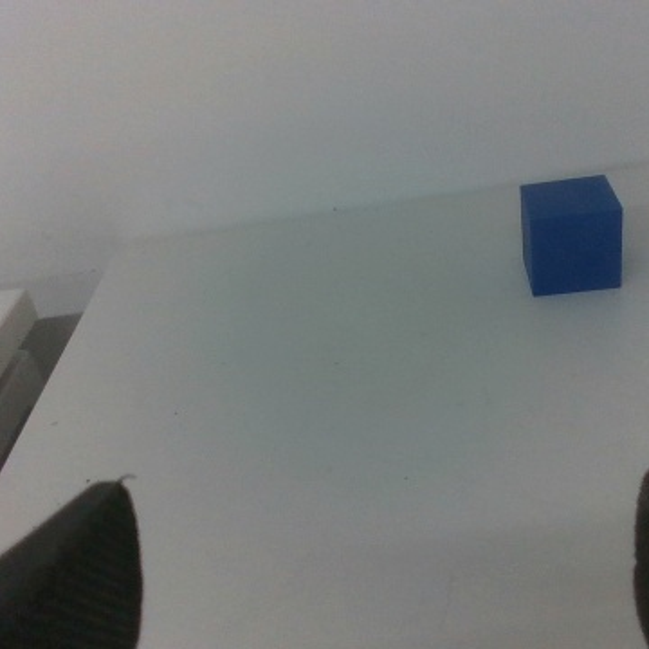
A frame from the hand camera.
The gripper needs to line up with the blue cube near (570,208); what side-to-side move does that take in inches? Answer in a sentence. Answer: The horizontal offset in the image from the tool tip to the blue cube near (570,208) is 4.4 inches right.
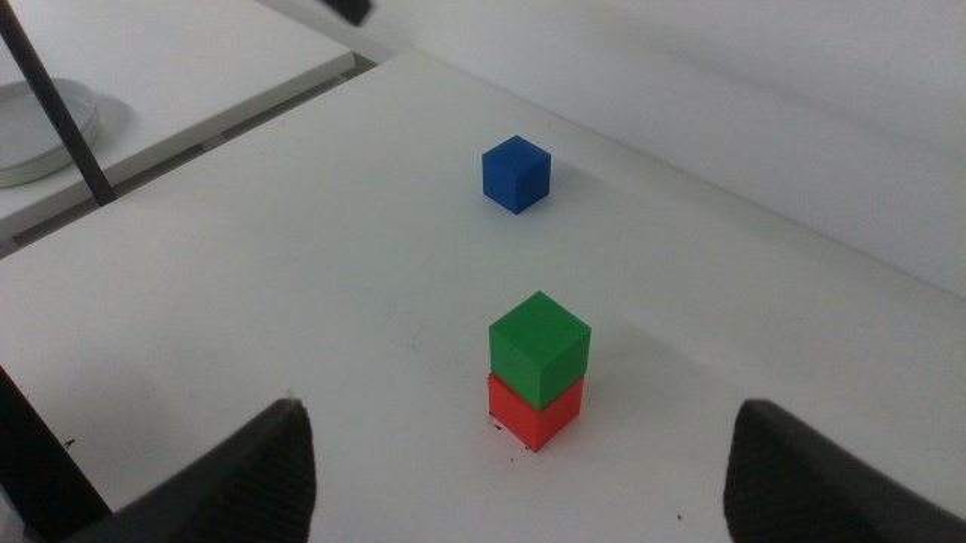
The gripper needs to line up with the red cube near (535,424); what side-to-side move does that take in inches? Answer in a sentence. Answer: The horizontal offset in the image from the tool tip to the red cube near (535,424) is 1.1 inches right.
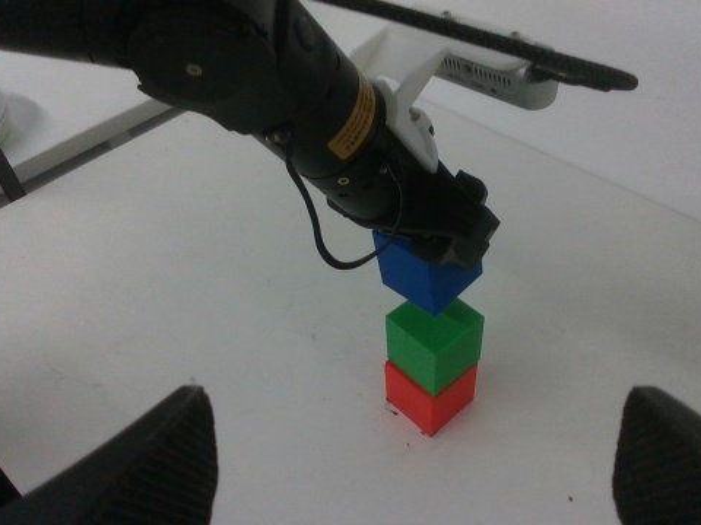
The gripper needs to line up with the green cube near (433,341); what side-to-side move does that take in inches? Answer in a sentence. Answer: The horizontal offset in the image from the tool tip to the green cube near (433,341) is 1.1 inches right.
